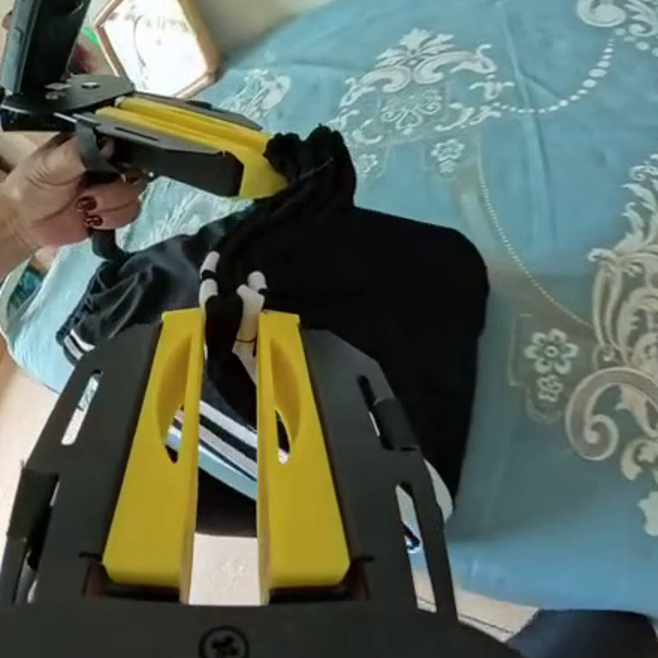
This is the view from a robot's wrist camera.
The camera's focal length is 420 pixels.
[request] Can you tell me whether pixel (495, 377) or pixel (45, 358) is closer to the camera?
A: pixel (495, 377)
B: pixel (45, 358)
[reply] A
[request] What's the depth of pixel (331, 15) in this frame?
A: 1.078 m
B: 2.093 m
C: 0.286 m
D: 0.556 m
[reply] A
[request] i need the depth for pixel (495, 458)
A: 0.731 m
B: 1.303 m
C: 0.410 m
D: 0.230 m
[reply] C
[request] From pixel (600, 373), how far is pixel (331, 15)?
A: 4.468 m
B: 2.897 m
C: 1.878 m
D: 1.218 m
[reply] D
[request] Which is nearer to the camera, would you say: pixel (600, 373) or pixel (510, 144)?
A: pixel (600, 373)
B: pixel (510, 144)
[reply] A
[request] Estimate depth: pixel (572, 301).
A: 0.445 m
B: 0.697 m
C: 0.181 m
D: 0.284 m
[reply] A
[request] How far are pixel (45, 358) and pixel (495, 377) from each other?
A: 5.080 m
B: 2.428 m
C: 0.555 m
D: 1.161 m
[reply] D
